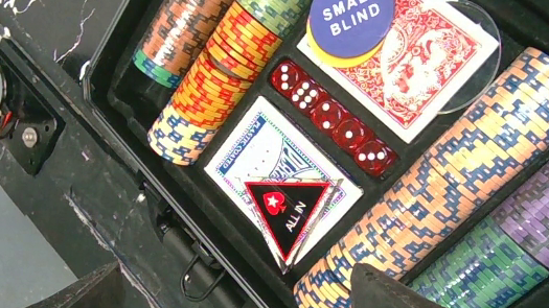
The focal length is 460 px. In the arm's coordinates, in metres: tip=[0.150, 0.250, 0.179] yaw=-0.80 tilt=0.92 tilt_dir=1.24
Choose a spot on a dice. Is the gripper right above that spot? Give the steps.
Dice: at (374, 156)
Spot straight below the gripper: (349, 230)
Gap right in the picture: about 0.009 m
Gap up in the picture: about 0.043 m
Picture right, in the arm's axes = (cos(yaw), sin(yaw)) = (cos(-0.80), sin(-0.80)) = (0.697, -0.717)
Picture up, in the arm's axes = (-sin(yaw), cos(yaw)) = (0.717, 0.697)
Move = gap right * picture right + gap up * picture up = 0.009 * (0.697, -0.717) + 0.043 * (0.717, 0.697) = (0.037, 0.024) m
New position = tip + move = (0.150, 0.250) + (0.037, 0.024) = (0.187, 0.274) m
Length of the move = sqrt(0.037^2 + 0.024^2) = 0.044 m
Lined up (within 0.02 m)? 0.044 >= 0.02, so no
